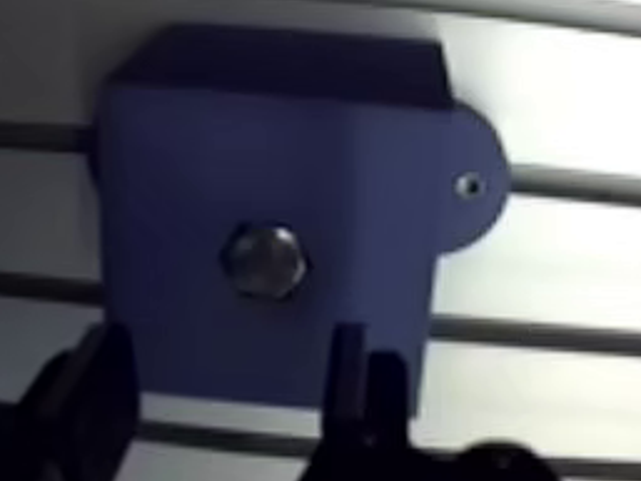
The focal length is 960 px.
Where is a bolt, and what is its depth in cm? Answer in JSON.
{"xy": [263, 257], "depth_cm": 20.3}
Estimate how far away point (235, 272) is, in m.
0.203
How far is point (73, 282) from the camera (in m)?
0.291
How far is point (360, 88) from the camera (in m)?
0.200
